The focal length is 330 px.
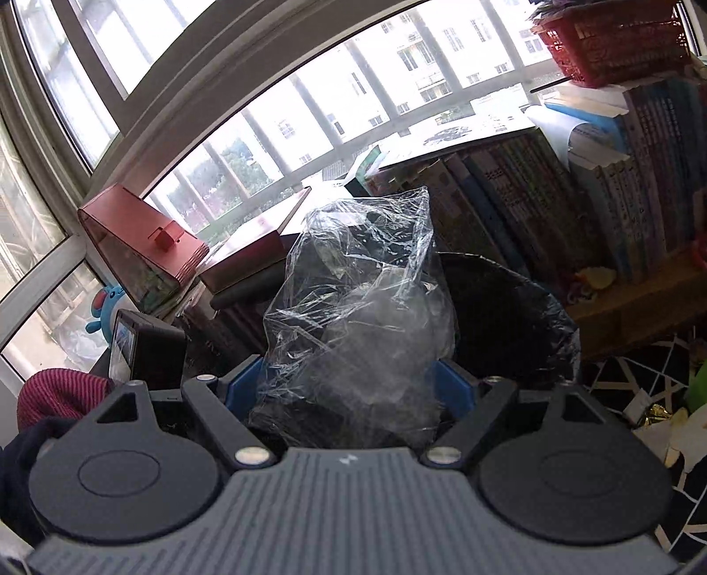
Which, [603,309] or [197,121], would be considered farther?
[197,121]

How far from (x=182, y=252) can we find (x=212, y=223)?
0.216 metres

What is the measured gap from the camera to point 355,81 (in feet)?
1.559

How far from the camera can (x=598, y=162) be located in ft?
0.786

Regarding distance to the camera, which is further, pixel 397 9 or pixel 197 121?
pixel 197 121

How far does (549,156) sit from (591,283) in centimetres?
15.8

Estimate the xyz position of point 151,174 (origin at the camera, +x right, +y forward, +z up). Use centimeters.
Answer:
(-39.6, 53.9, 21.8)

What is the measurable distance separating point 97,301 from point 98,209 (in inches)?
12.47

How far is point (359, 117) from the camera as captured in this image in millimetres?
514

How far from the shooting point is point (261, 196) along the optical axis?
64.0cm

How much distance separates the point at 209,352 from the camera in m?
0.469

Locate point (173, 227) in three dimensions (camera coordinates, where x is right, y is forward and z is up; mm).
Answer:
(-298, 488, 96)

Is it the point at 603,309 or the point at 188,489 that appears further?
the point at 603,309

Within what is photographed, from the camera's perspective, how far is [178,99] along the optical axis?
421 mm

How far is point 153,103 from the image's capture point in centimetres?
41.5

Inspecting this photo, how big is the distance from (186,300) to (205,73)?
356 millimetres

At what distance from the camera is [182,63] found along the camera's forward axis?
1.209 feet
